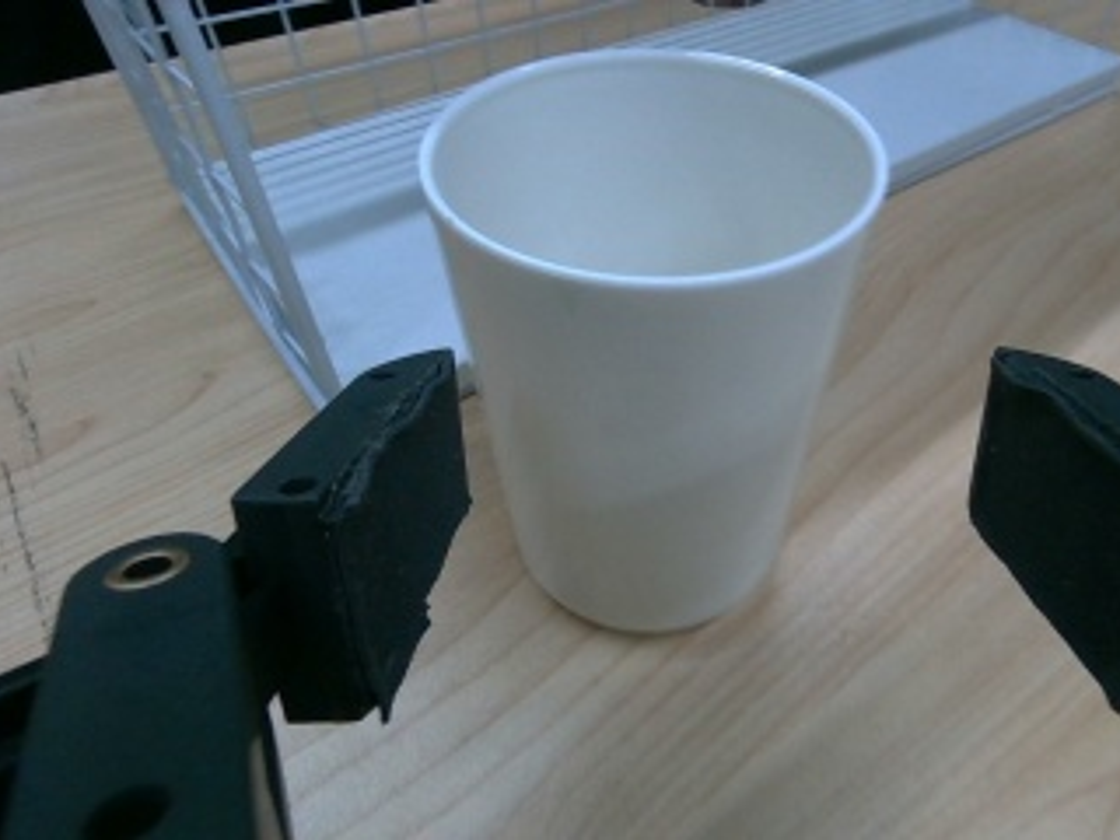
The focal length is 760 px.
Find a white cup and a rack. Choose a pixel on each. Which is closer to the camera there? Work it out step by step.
White cup: at (656, 183), depth ≈ 16.1 cm
Rack: at (288, 92), depth ≈ 34.5 cm
Depths: 16.1 < 34.5
Closer to the camera: white cup
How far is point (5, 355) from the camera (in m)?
0.223
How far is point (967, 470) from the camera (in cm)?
20.9
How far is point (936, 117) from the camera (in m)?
0.320
